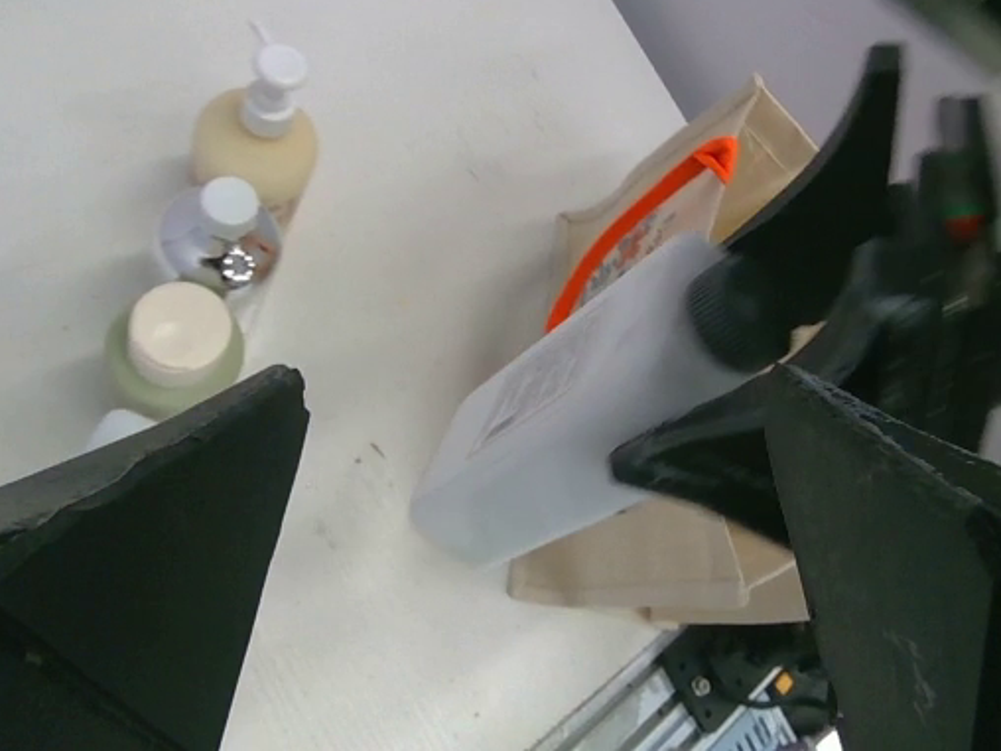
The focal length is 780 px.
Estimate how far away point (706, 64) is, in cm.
87.0
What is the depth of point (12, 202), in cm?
51.3
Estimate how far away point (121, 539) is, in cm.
8.8
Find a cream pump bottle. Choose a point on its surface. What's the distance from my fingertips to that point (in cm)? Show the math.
Where the fingertips would meet: at (537, 379), depth: about 14.9 cm
Cream pump bottle: at (253, 135), depth: about 46.7 cm
Ahead = object depth - fingertip depth = 46.7 - 14.9 = 31.8 cm
Right of the fingertips: about -17.2 cm
Down from the fingertips: about -10.9 cm
Total distance = sqrt(ahead^2 + right^2 + down^2) = sqrt(31.8^2 + (-17.2)^2 + (-10.9)^2) = 37.8 cm
